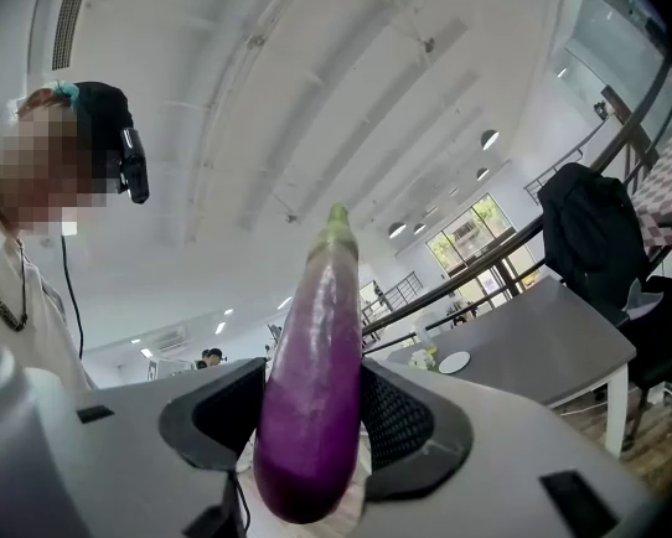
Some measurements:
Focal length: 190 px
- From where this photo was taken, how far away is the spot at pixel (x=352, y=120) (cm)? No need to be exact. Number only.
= 286
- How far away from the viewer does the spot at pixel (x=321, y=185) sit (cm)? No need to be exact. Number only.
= 390
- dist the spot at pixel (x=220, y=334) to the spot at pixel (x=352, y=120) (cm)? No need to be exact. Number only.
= 760
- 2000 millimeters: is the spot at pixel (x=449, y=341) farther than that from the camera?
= No.
